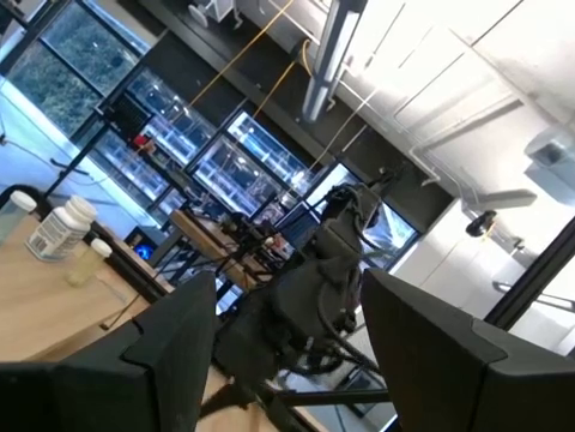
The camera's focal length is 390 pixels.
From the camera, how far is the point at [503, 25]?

About 2.5 meters.

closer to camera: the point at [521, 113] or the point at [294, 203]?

The point at [521, 113].

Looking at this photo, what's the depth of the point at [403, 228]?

About 4.4 meters.

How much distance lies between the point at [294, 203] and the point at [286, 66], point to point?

About 1.5 meters.

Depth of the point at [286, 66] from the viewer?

About 4.3 meters.

